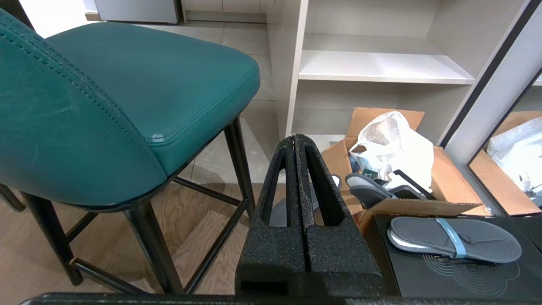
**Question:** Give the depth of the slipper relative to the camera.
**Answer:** about 604 millimetres

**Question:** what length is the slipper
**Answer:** about 292 millimetres

